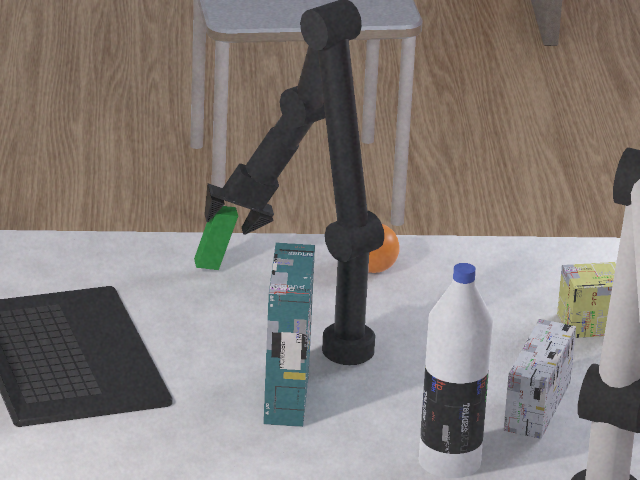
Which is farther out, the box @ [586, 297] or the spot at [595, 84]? Farther: the spot at [595, 84]
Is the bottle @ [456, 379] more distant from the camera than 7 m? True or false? false
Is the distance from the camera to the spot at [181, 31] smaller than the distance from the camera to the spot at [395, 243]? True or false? false
